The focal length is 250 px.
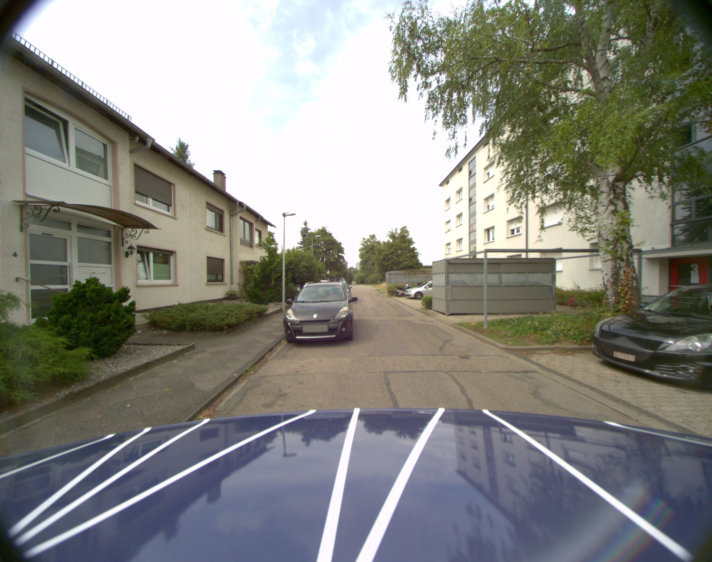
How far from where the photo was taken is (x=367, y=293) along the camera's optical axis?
27.7 meters

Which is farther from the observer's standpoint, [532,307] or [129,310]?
[532,307]

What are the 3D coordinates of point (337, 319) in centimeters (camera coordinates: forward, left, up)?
(577, 45, -81)

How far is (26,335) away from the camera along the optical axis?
135 inches

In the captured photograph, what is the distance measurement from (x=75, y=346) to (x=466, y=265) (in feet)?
34.9

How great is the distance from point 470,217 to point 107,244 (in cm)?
2688

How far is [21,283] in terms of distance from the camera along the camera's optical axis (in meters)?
5.03

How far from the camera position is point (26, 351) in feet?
9.06

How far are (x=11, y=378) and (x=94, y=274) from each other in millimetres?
5413

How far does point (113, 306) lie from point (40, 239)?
3.43m

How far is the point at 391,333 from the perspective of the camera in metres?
7.59

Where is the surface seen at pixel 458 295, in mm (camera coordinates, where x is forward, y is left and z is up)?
(10030, -4072, -451)

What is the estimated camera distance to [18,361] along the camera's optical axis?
8.70 feet

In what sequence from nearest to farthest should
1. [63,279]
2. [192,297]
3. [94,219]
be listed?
[63,279] < [94,219] < [192,297]

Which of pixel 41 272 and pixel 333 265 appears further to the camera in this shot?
pixel 333 265

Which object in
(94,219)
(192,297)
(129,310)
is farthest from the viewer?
(192,297)

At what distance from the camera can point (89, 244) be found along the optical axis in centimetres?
643

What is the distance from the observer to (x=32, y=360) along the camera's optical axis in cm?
273

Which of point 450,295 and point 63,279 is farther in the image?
point 450,295

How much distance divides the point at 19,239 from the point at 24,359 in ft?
13.9

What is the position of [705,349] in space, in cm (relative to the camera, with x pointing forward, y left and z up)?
(331, -461, -87)

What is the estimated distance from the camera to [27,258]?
5.20 meters

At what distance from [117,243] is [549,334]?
1169 cm
